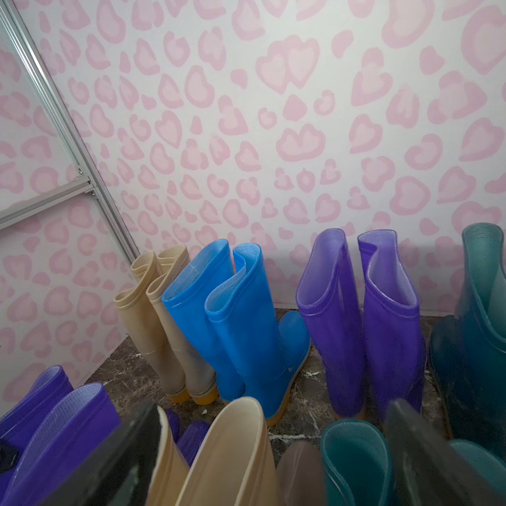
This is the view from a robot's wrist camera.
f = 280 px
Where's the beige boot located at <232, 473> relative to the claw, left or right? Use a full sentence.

Compared with the jaws, the beige boot located at <232, 473> is off to the left.

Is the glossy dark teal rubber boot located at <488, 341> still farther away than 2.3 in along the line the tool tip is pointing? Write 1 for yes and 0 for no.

1

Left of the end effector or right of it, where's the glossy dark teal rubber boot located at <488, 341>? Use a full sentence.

With respect to the fingers, the glossy dark teal rubber boot located at <488, 341> is located on the right.

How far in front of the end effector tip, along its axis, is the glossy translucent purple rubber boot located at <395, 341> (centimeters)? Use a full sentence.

The approach depth from the fingertips to the glossy translucent purple rubber boot located at <395, 341> is about 18.7 cm.

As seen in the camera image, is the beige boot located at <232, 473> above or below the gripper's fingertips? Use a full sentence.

In the camera image, the beige boot located at <232, 473> is below the gripper's fingertips.

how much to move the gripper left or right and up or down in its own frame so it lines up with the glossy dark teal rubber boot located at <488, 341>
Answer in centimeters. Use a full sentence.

The gripper should go 18.3 cm to the right and 8.0 cm down.

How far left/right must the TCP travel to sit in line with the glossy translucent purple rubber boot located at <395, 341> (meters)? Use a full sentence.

The lateral shift required before the jaws line up with the glossy translucent purple rubber boot located at <395, 341> is 0.142 m to the right.

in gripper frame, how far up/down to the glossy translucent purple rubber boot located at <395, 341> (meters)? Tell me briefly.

Move the gripper 0.140 m down.

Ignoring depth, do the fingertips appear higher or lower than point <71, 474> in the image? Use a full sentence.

The fingertips are higher in the image.

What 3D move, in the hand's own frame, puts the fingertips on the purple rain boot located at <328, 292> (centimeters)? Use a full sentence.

You'd move 6.4 cm to the right, 9.3 cm down and 21.0 cm forward.

